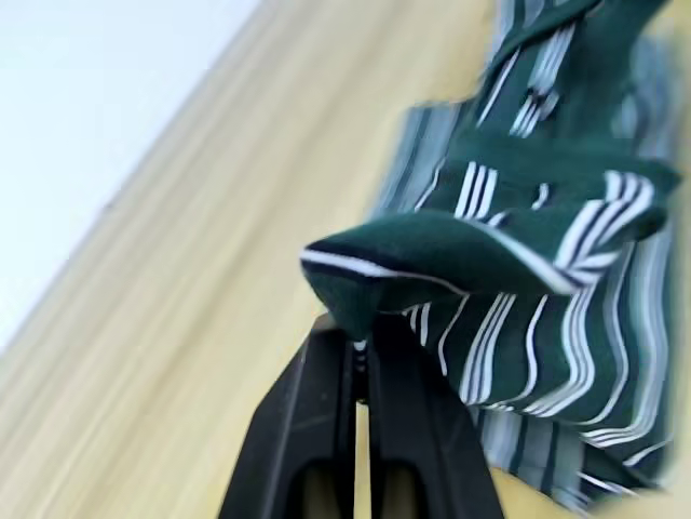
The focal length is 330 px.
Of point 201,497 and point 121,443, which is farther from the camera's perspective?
point 121,443

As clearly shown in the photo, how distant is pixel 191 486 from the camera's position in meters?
0.276

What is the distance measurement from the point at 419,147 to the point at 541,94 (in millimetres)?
109

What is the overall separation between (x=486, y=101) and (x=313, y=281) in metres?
0.318

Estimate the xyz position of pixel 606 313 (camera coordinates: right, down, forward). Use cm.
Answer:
(13.4, 1.7, 17.1)

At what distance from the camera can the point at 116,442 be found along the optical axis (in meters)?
0.351

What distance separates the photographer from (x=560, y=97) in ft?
0.852

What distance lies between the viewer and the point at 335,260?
0.213 ft

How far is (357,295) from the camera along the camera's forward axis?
0.066 meters

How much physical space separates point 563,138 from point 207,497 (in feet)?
1.273

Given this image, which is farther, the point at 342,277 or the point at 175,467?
the point at 175,467

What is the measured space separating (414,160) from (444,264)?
29.0 cm

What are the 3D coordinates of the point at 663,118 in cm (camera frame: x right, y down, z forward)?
(21.7, -11.2, 22.3)

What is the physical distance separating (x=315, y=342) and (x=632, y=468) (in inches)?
7.32

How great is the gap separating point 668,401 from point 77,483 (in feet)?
1.709

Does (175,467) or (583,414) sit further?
(175,467)

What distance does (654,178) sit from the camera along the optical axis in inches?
8.12

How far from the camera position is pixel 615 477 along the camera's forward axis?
158 mm

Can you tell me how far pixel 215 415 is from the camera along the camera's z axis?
0.300m

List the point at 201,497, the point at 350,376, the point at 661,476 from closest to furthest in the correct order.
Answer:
the point at 350,376, the point at 661,476, the point at 201,497

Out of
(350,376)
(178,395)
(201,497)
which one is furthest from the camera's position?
(178,395)

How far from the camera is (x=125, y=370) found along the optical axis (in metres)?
0.404

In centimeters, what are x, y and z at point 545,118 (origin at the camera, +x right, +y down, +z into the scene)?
(15.0, -12.4, 25.2)
